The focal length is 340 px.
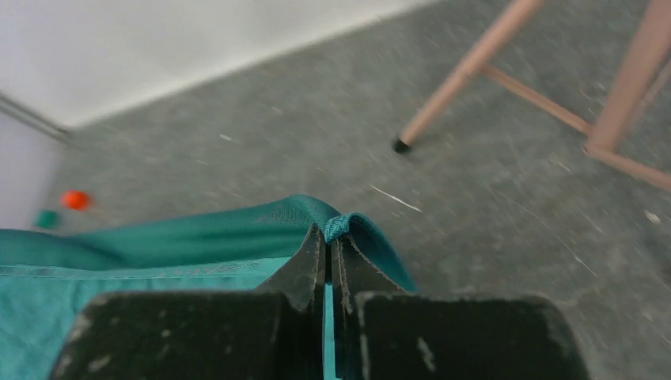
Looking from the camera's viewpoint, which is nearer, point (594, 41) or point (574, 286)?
point (574, 286)

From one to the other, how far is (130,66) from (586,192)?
2.451ft

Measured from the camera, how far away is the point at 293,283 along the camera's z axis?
0.274 ft

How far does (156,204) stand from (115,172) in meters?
0.158

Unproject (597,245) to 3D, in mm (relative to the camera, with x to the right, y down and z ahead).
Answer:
(235, 49, 302)

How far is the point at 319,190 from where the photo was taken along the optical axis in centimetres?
44.1

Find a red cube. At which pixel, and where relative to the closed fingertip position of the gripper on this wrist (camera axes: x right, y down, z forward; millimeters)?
(74,199), offset (-470, -1, 468)

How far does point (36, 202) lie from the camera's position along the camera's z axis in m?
0.697

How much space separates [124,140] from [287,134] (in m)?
0.383

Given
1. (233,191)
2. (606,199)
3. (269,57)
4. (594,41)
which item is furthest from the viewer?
(269,57)

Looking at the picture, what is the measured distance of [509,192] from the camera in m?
0.350

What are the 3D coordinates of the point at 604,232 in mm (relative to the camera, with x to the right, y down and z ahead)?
(243, 37, 304)

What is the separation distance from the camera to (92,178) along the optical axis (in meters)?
0.656

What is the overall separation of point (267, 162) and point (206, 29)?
10.94 inches

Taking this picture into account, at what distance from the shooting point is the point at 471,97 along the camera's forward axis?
0.415 meters

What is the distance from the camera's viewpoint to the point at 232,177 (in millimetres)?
511

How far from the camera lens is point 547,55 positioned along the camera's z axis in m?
0.402

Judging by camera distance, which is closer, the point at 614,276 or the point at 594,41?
the point at 614,276
